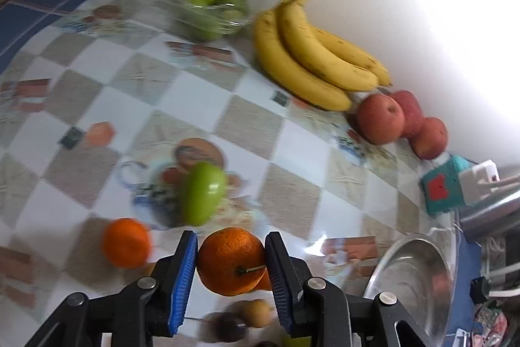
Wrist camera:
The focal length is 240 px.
The true length of the green mango seen at (203,190), not its pixel size, is 0.051 meters.
Comparing the orange seen at (231,250) with the green mango seen at (203,190), the nearer to the camera is the orange.
Edge to edge, the green mango seen at (203,190) spans 0.032 meters.
